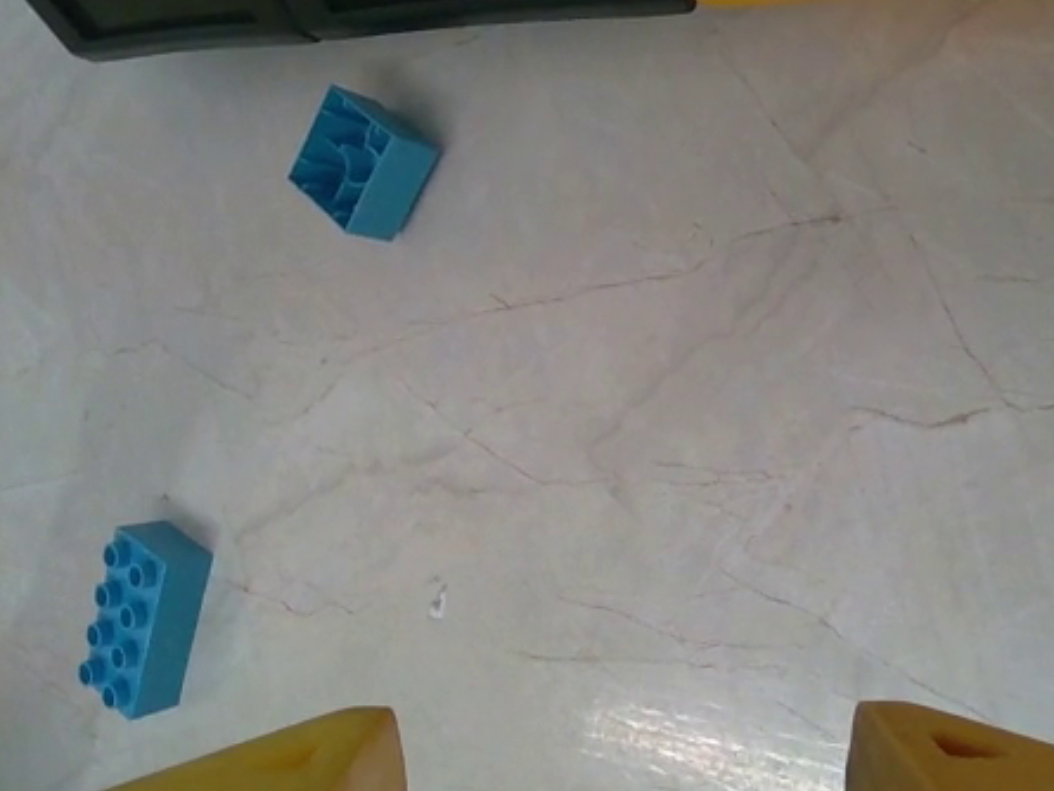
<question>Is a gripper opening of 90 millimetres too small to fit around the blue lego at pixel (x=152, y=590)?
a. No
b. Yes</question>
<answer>a</answer>
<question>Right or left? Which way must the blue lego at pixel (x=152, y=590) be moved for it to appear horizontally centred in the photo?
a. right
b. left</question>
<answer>a</answer>
